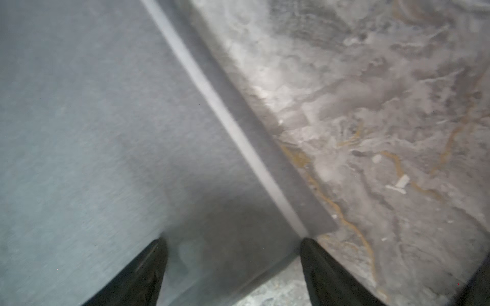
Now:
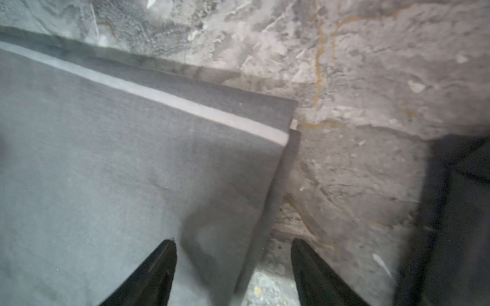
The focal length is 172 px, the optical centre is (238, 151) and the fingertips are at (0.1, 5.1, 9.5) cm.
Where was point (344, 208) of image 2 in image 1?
[410, 268]
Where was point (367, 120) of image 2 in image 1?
[463, 206]
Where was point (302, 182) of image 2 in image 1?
[387, 234]
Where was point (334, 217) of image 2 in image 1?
[399, 272]
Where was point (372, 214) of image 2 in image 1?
[429, 281]
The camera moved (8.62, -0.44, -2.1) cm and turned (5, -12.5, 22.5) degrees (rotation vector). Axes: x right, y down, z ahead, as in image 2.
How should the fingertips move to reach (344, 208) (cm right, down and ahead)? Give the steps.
Same point in image 1: (410, 268)
Lens distortion: small
Without the rotation = (410, 268) rotated by (-5, 12.5, -22.5) degrees = (580, 220)
Parallax in x = 580 - 344 = 236 px
Pixels from centre = 580 - 238 = 342 px
Depth = (focal length * move right - pixels from centre * move ahead) / parallax = (172 * 8.62 - 342 * (-2.1)) / 236 = (1482.64 - (-718.2)) / 236 = 2200.84 / 236 = 9.3 cm
Right of the camera ≈ 5.8 cm
Down from the camera ≈ 2.9 cm
From the fingertips = (right, down, depth) - fingertips = (5.8, 2.9, 9.3) - (0.1, 5.1, 9.5) = (5.7, -2.2, -0.2) cm
Between the fingers? no
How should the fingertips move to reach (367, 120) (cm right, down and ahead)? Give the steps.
Same point in image 1: (463, 206)
Lens distortion: small
Without the rotation = (463, 206) rotated by (-5, 12.5, -22.5) degrees = (624, 108)
Parallax in x = 624 - 367 = 257 px
Pixels from centre = 624 - 238 = 386 px
Depth = (focal length * move right - pixels from centre * move ahead) / parallax = (172 * 8.62 - 386 * (-2.1)) / 257 = (1482.64 - (-810.6)) / 257 = 2293.24 / 257 = 8.9 cm
Right of the camera = (x - centre x) * depth / focal length = (367 - 238) * 8.9 / 172 = 6.7 cm
Down from the camera = (y - centre y) * depth / focal length = (120 - 151) * 8.9 / 172 = -1.6 cm
From the fingertips = (right, down, depth) - fingertips = (6.7, -1.6, 8.9) - (0.1, 5.1, 9.5) = (6.6, -6.7, -0.6) cm
Between the fingers? no
